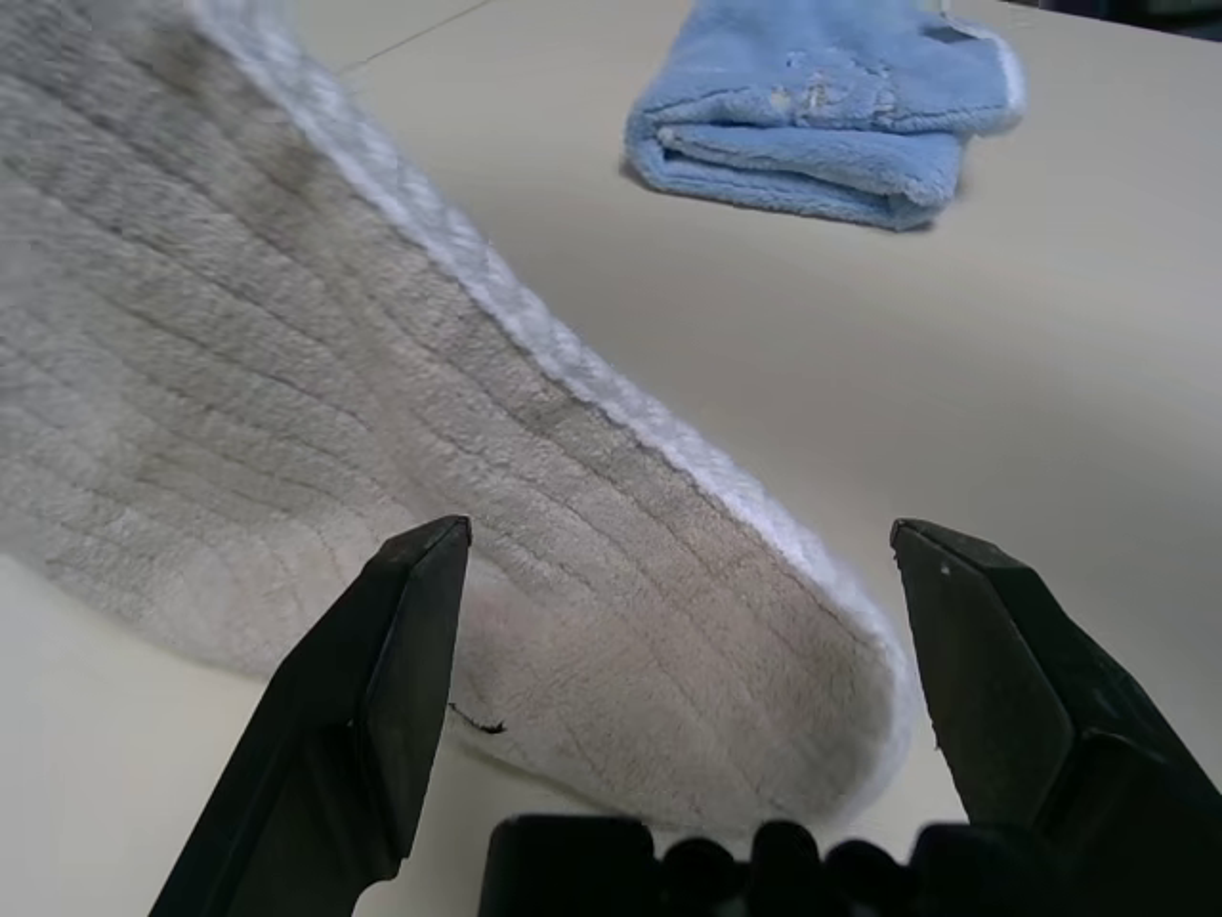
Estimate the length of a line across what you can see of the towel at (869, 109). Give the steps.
Actual size: about 16.0 cm
Edge pixels: (657, 76), (1001, 130)
Size in the image = sqrt((1001 - 657)^2 + (130 - 76)^2) = 348 px
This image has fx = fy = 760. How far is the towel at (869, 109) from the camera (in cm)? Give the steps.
Depth = focal length * actual size / size in the image = 760 * 16.0 / 348 = 34.9 cm
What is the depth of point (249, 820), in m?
0.064
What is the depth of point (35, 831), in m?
0.193
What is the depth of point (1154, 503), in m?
0.250
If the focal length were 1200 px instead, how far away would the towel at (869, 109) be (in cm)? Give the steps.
Depth = focal length * actual size / size in the image = 1200 * 16.0 / 348 = 55.2 cm
